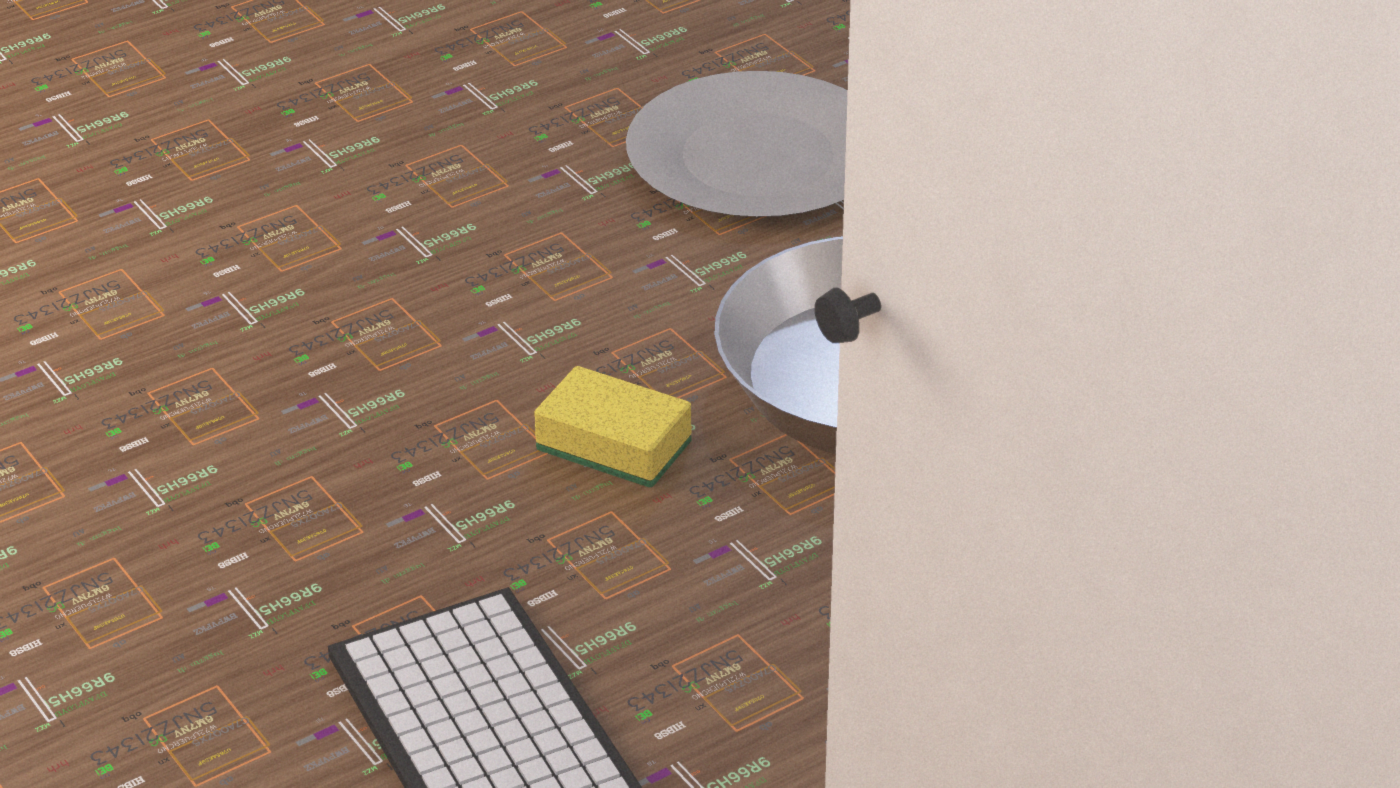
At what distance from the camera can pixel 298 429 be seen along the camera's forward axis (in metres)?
2.132

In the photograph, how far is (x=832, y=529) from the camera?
204.3cm

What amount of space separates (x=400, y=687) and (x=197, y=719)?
13.3cm

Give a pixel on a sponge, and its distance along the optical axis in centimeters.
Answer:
(613, 426), 207.6 centimeters

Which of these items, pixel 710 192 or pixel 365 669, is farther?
pixel 710 192

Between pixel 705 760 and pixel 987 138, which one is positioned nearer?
pixel 987 138

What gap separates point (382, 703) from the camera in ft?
6.180

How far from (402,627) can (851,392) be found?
0.552 m

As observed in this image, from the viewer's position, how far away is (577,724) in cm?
186.8

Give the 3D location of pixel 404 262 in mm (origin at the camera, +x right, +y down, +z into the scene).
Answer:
(-231, -103, 2296)

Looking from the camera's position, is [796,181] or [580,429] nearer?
[580,429]

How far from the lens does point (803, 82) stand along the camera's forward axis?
8.116ft

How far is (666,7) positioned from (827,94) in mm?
216

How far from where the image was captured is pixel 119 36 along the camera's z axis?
2.565 m

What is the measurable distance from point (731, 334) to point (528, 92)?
1.375ft

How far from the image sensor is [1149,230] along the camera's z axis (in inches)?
47.78

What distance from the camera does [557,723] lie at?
1871mm

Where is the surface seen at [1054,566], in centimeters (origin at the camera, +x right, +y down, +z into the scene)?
(16.6, 8.1, 137.2)
